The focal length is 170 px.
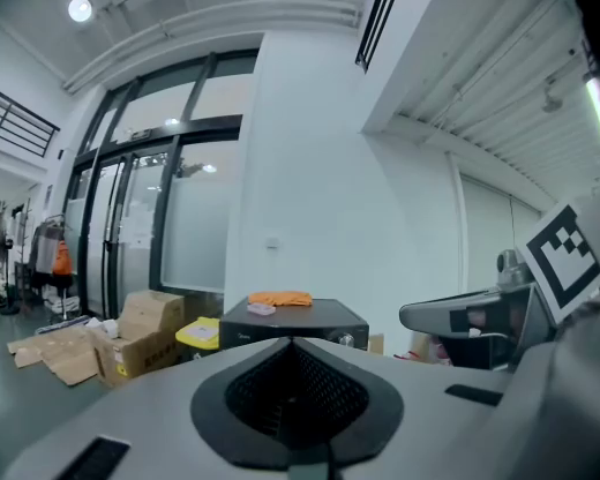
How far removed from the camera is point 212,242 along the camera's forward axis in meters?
1.687

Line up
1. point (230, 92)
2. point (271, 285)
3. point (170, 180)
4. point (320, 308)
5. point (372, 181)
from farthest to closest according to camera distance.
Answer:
1. point (230, 92)
2. point (170, 180)
3. point (372, 181)
4. point (271, 285)
5. point (320, 308)

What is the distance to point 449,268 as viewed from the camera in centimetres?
145.2

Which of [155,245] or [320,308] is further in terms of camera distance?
[155,245]

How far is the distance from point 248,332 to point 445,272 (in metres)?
1.859

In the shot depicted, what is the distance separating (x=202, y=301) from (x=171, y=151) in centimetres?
184.8

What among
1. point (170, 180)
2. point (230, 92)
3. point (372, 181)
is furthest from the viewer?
point (230, 92)

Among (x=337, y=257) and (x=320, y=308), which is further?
(x=337, y=257)

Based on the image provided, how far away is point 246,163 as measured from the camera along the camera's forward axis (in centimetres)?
146.2

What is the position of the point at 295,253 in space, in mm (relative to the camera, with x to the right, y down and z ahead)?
(-32, 107, 1399)

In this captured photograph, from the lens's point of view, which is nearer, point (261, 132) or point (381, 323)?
point (381, 323)

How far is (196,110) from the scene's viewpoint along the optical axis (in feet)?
6.087

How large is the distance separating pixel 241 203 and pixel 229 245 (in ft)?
1.199

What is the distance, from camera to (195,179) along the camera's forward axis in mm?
1780

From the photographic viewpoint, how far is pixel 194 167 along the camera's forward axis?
1.802m

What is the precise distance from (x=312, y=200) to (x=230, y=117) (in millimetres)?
1491

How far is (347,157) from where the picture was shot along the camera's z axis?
1528 mm

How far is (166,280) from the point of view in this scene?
1620 mm

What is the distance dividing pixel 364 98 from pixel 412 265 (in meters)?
1.717

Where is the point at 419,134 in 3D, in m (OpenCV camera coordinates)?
(1.287, -1.145, 1.539)

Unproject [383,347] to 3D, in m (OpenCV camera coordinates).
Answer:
(0.767, 0.963, 1.335)

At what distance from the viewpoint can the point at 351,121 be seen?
1585 mm

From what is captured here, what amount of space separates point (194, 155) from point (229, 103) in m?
0.847
